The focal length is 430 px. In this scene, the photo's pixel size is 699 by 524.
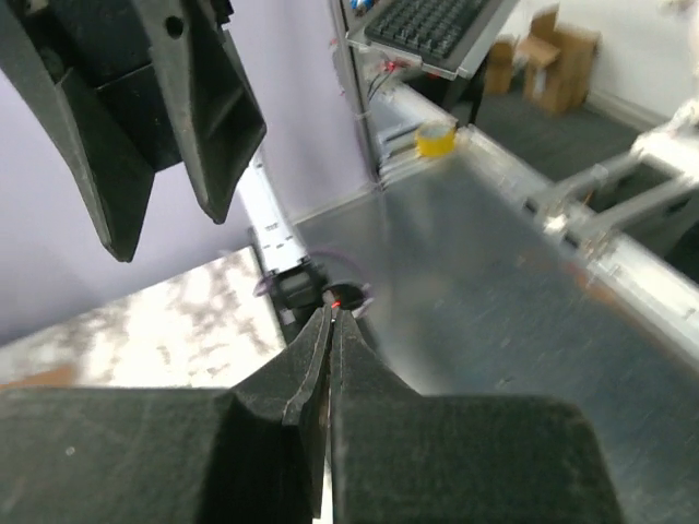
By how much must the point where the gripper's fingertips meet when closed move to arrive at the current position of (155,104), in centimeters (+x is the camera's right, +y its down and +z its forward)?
(-9.3, -10.1, 6.6)

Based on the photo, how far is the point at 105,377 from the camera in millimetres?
756

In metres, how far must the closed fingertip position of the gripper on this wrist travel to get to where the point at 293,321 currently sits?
0.624

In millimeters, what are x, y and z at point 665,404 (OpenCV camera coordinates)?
(406, 178, 548)

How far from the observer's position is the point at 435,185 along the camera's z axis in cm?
94.6

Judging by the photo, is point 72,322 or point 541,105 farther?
point 541,105

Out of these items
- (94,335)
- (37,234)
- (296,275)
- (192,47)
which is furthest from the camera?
(94,335)

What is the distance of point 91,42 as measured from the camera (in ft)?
0.635

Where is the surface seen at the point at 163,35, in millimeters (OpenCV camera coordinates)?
(-78, -95, 174)

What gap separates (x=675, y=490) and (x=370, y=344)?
0.421m

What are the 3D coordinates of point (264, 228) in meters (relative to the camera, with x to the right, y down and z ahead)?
(-0.124, -0.054, 0.604)

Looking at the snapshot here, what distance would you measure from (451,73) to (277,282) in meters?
0.382

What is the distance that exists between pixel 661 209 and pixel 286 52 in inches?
28.78

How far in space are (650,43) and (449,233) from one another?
2.048 meters

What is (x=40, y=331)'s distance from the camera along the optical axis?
0.869 m

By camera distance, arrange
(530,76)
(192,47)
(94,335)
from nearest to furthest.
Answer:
(192,47)
(94,335)
(530,76)

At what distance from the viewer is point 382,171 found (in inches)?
39.83

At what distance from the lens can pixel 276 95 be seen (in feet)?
2.605

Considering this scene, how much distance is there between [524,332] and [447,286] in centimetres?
15.0

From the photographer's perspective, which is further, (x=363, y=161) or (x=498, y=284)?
(x=363, y=161)

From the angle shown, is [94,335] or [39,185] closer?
[39,185]

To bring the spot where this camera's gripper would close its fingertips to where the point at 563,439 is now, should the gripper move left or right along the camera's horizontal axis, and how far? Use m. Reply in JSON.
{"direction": "right", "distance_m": 0.022}

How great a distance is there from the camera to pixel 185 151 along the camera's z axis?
17.3 cm

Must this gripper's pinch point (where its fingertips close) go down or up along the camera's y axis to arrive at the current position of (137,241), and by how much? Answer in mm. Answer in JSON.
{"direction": "up", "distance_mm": 30}

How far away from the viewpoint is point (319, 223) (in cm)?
93.4

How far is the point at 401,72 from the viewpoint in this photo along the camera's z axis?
1339 mm

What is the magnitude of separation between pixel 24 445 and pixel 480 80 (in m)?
1.868
